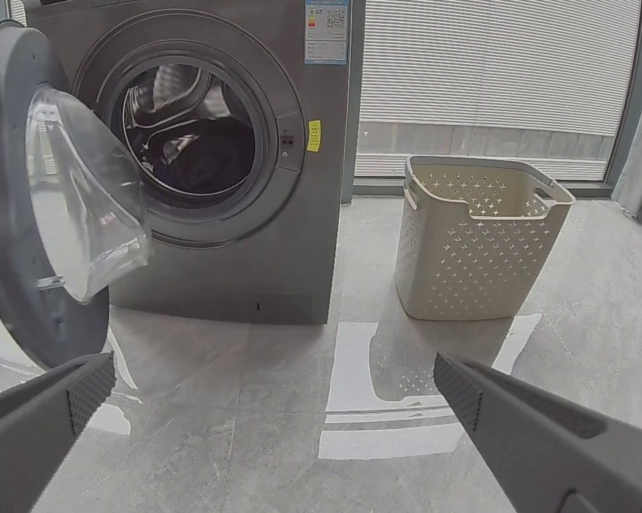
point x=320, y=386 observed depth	71.6 cm
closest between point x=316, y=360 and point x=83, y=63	point x=83, y=63
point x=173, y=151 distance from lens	59.7 cm
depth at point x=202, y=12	40.9 cm
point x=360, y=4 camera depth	91.1 cm
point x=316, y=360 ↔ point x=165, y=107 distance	60.8 cm
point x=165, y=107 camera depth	53.2 cm
